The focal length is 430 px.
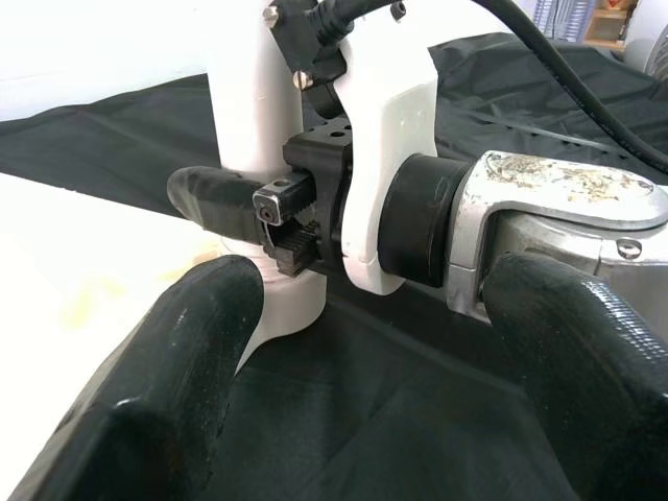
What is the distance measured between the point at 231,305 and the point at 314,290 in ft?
0.496

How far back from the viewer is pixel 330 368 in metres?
0.241

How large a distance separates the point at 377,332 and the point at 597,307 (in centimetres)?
19.7

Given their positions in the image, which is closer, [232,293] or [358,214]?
[232,293]

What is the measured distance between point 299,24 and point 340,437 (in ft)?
0.595

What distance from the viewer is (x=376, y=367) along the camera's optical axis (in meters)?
0.241

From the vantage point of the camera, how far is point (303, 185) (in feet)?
0.487

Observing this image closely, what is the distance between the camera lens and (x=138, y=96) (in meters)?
0.581

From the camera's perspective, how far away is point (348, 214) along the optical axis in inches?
5.48

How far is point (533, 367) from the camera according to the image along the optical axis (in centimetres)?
7.9

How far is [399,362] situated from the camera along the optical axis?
0.796ft

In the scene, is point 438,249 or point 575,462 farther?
point 438,249

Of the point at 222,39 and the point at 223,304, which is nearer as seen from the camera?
the point at 223,304

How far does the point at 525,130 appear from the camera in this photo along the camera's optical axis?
55.3 centimetres

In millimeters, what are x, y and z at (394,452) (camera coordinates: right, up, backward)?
(27, -98, -203)

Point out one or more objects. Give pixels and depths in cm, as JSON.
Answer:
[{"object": "leg", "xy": [245, 125], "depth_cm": 16.6}]

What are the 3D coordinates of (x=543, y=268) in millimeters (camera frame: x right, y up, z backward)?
(40, -4, -82)

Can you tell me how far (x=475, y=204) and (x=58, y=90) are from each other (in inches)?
23.44
